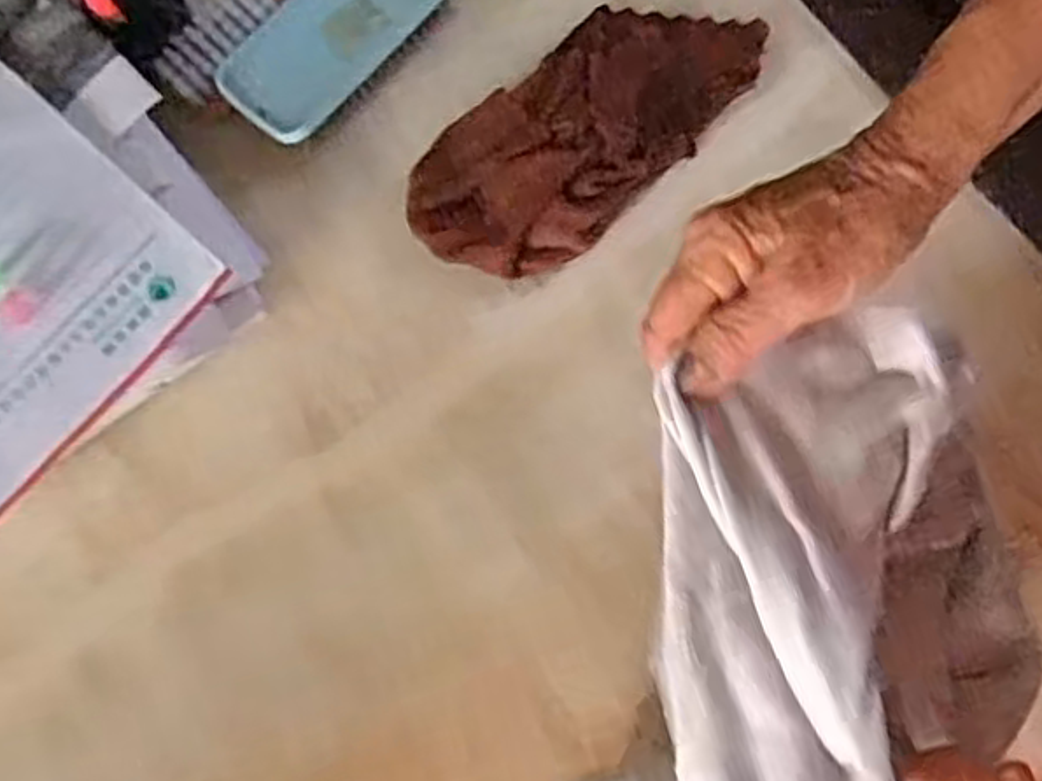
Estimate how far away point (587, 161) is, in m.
0.57
